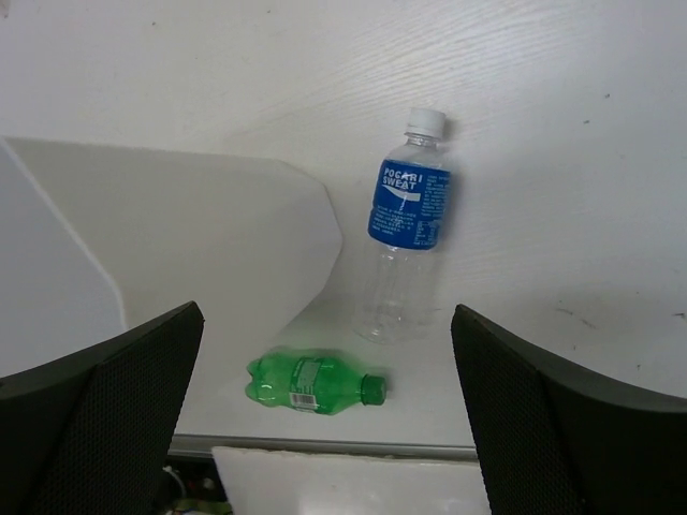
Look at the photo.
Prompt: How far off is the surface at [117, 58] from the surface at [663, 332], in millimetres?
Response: ~635 mm

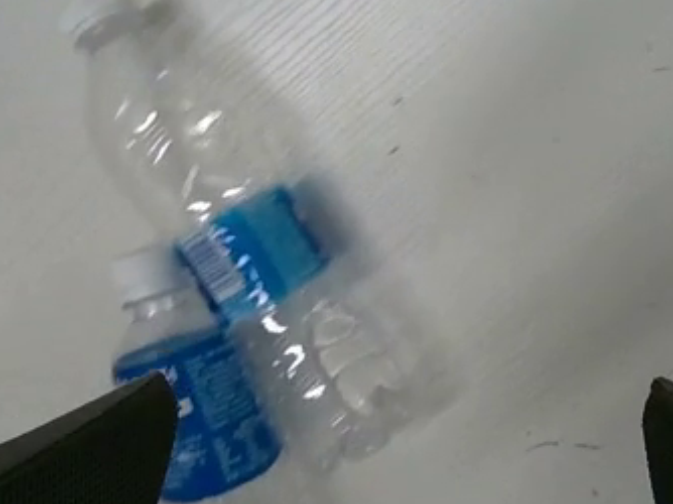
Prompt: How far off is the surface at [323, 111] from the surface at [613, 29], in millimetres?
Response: ~132 mm

